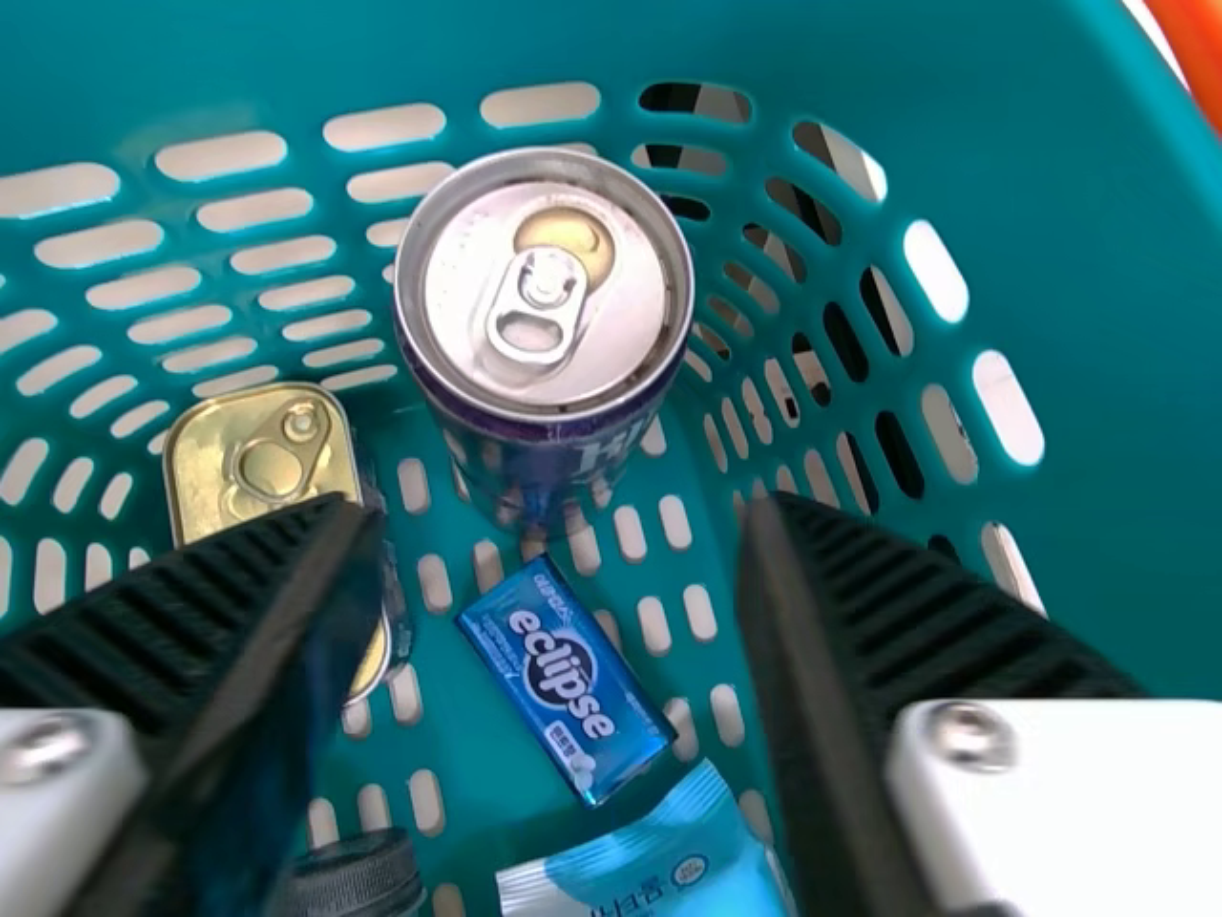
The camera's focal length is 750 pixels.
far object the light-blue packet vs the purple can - the light-blue packet
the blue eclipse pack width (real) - 1.4 in
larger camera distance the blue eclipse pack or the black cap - the blue eclipse pack
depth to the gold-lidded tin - 8.9 in
